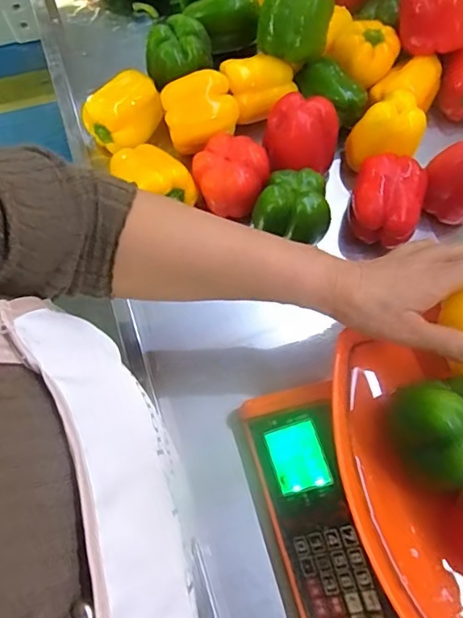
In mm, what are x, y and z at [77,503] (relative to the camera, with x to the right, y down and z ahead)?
(-59, 74, 195)

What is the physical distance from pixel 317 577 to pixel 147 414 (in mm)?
293

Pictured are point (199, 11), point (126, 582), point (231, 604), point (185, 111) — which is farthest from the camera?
point (199, 11)

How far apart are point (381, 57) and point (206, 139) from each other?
9.43 inches

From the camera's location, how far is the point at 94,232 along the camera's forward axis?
0.33 meters

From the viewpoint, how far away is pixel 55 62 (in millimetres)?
641

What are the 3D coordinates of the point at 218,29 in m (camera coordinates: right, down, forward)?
(-0.017, -0.358, 0.626)

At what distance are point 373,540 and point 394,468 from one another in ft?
0.19

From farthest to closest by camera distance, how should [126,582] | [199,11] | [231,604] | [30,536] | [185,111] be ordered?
[199,11]
[185,111]
[231,604]
[126,582]
[30,536]

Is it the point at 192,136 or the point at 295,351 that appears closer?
the point at 192,136

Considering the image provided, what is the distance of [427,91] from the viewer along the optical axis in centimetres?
59.3

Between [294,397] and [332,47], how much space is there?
435mm

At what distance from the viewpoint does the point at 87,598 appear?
0.19m

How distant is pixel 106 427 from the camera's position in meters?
0.22

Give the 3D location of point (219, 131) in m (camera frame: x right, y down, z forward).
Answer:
(-0.013, -0.203, 0.564)

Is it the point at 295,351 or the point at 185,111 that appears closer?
the point at 185,111

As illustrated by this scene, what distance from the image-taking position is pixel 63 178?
0.977 feet

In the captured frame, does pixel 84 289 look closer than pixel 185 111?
Yes

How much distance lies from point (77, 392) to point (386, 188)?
428mm

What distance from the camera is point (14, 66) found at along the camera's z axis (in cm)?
168.1

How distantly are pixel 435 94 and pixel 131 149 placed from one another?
1.239 feet

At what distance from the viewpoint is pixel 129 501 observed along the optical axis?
218 mm

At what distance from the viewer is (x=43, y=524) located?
182 mm
